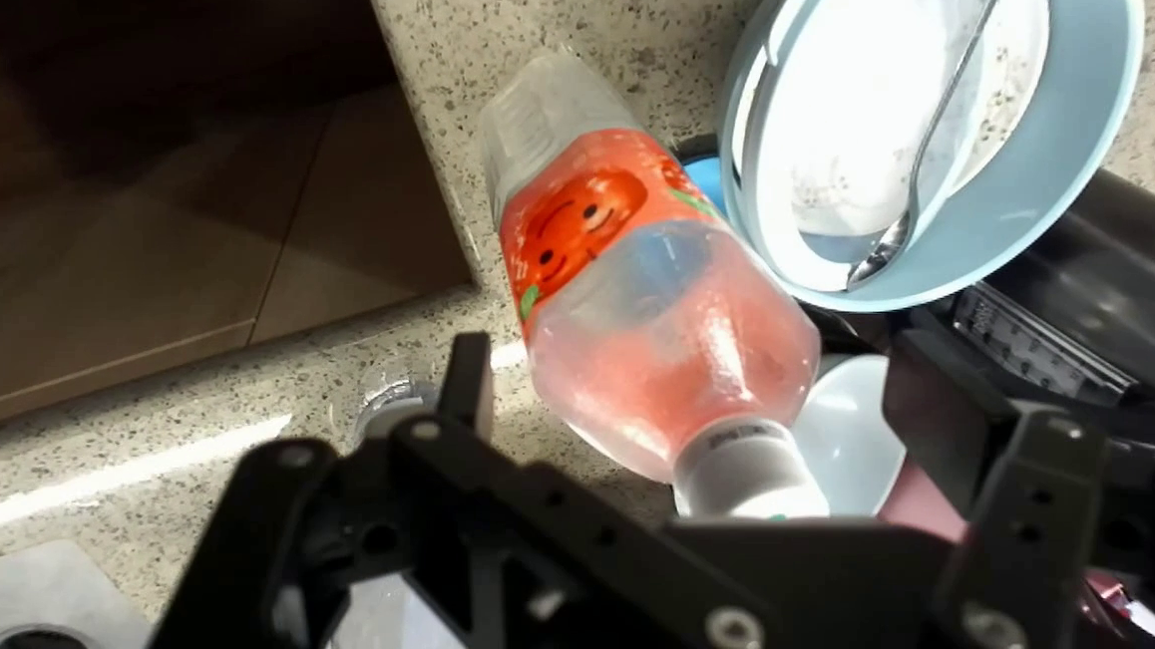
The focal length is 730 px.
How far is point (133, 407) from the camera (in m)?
0.476
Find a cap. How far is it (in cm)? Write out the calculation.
Pixel: (741, 476)
Edge pixels: (675, 468), (806, 468)
Apparent span = 806 − 675 = 131 px
Real span ≈ 3.2 cm
Distance = focal length × real span / apparent span = 730 × 3.2 / 131 = 17.8 cm
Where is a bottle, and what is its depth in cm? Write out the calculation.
Pixel: (666, 333)
Edge pixels: (544, 401), (736, 237)
Apparent span = √((736 − 544)² + (401 − 237)²) = 253 px
Real span ≈ 7.4 cm
Distance = focal length × real span / apparent span = 730 × 7.4 / 253 = 21.4 cm
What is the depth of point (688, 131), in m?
0.446
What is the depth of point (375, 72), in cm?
119.0
